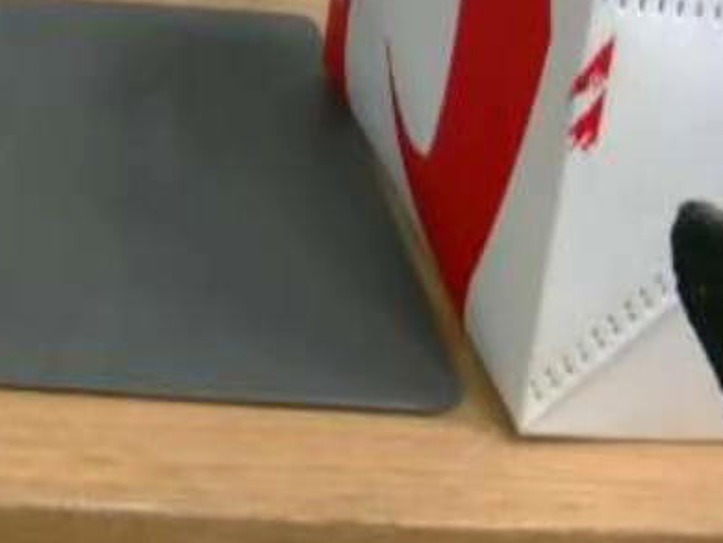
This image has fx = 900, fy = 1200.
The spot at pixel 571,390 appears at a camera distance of 24.1 cm.
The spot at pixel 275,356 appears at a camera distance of 26.4 cm.
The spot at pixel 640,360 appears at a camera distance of 24.2 cm.
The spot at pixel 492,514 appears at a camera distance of 21.7 cm.
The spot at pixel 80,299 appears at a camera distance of 27.5 cm.
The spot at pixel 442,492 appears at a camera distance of 22.2 cm.
